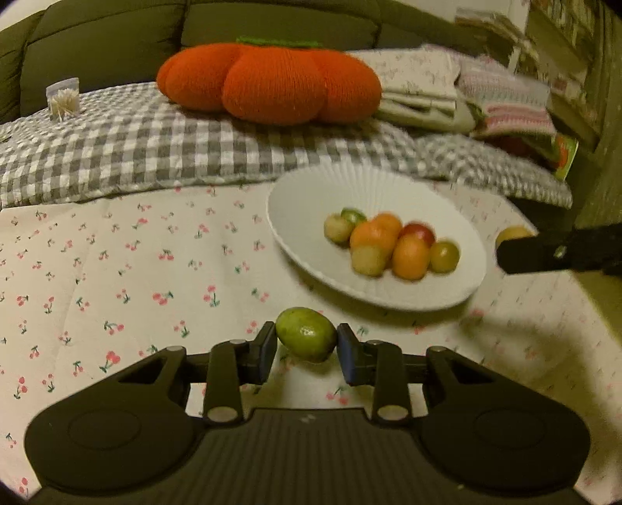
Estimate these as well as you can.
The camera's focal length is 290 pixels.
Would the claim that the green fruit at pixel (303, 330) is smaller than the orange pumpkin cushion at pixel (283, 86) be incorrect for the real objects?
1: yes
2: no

2

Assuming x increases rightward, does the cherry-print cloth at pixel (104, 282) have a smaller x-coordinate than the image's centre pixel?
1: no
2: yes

2

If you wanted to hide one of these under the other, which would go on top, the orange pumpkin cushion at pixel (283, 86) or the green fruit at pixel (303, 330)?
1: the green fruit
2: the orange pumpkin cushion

2

